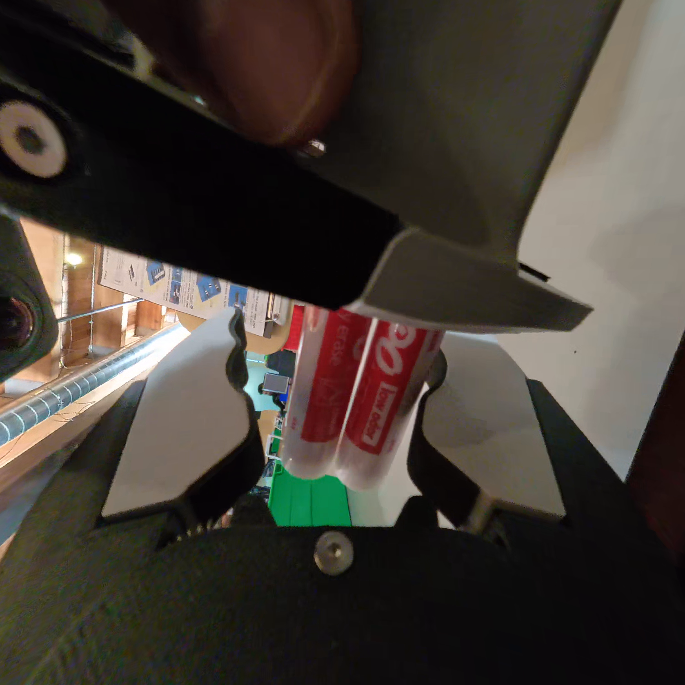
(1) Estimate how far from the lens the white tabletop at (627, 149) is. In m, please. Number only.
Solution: 0.12
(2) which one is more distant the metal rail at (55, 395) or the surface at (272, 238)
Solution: metal rail at (55, 395)
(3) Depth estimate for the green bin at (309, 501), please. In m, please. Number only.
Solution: 0.42
